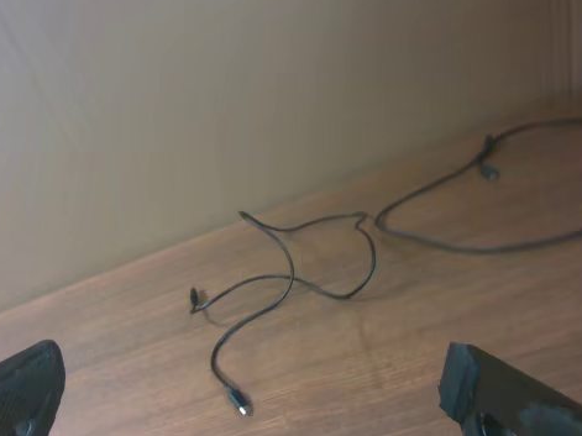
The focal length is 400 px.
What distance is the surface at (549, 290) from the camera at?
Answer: 32.3 cm
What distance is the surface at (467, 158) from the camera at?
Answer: 55.6 cm
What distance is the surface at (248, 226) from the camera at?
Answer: 59.9 cm
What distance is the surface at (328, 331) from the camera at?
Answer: 35.9 cm
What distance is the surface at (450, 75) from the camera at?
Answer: 60.9 cm
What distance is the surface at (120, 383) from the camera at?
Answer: 38.6 cm
